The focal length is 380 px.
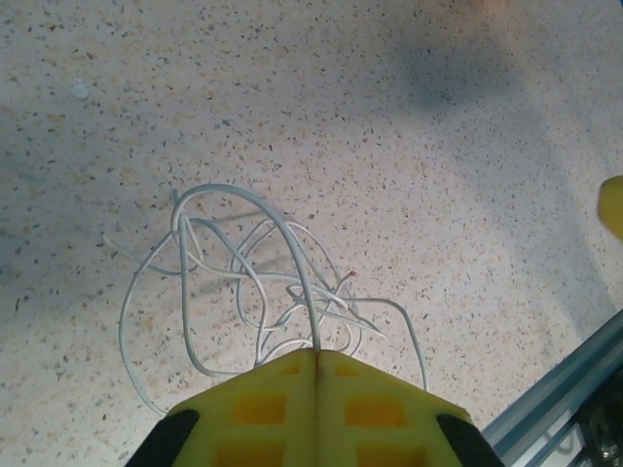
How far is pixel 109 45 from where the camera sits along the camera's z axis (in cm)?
19.3

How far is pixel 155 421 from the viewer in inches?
7.09

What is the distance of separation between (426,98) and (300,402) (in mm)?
283

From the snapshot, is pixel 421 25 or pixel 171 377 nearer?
pixel 171 377

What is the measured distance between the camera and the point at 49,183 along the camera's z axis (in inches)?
6.80

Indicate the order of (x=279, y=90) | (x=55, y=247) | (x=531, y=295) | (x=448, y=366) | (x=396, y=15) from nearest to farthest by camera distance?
(x=55, y=247)
(x=279, y=90)
(x=448, y=366)
(x=396, y=15)
(x=531, y=295)

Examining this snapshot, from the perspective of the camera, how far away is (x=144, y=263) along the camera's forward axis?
7.36 inches

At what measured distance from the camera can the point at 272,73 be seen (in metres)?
0.235

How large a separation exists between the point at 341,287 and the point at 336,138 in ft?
0.320

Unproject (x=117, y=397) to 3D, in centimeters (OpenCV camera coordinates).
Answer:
(-9.0, 7.6, 17.4)

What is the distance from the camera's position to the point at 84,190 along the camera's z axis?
17.9cm

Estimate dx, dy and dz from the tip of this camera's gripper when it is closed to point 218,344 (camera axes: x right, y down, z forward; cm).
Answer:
(-5.0, 2.5, 10.6)

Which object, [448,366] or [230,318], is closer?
[230,318]

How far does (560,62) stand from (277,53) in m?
0.336

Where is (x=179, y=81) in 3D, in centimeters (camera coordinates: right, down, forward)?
(-7.2, -8.3, 20.7)

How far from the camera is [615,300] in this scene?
389mm

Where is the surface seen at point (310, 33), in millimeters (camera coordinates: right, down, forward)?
(-1, -134, 252)

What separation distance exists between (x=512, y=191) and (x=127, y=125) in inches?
12.07

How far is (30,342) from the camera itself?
0.162 m

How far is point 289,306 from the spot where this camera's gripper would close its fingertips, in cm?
12.8

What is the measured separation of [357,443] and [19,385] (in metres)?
0.168

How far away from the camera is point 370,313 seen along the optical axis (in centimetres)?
24.6

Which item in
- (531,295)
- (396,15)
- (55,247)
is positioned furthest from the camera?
(531,295)

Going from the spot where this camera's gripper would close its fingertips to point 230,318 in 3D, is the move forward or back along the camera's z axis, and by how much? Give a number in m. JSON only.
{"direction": "forward", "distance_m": 0.110}

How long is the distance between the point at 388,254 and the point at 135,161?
165mm

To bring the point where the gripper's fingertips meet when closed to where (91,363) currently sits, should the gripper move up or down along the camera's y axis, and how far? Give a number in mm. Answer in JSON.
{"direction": "down", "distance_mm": 25}

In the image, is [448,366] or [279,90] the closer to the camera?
[279,90]
